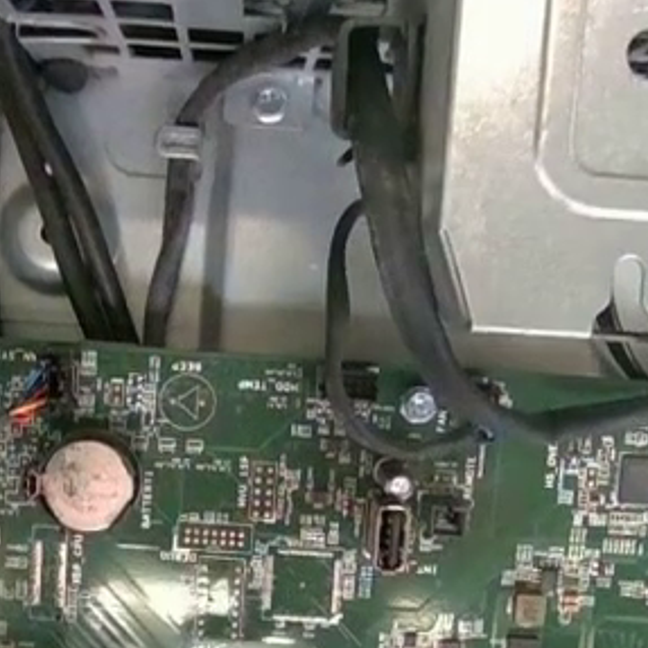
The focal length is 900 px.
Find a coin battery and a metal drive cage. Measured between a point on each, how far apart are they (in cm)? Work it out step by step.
Coin battery: at (82, 482), depth ≈ 19.5 cm
Metal drive cage: at (642, 93), depth ≈ 11.1 cm
Difference in the image plane ≈ 10.1 cm
Depth difference = 19.5 - 11.1 = 8.4 cm
Distance = √(difference in the image plane² + depth difference²) = √(10.1² + 8.4²) = 13.1 cm
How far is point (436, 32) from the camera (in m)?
0.120
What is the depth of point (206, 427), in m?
0.200
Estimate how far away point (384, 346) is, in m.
0.205
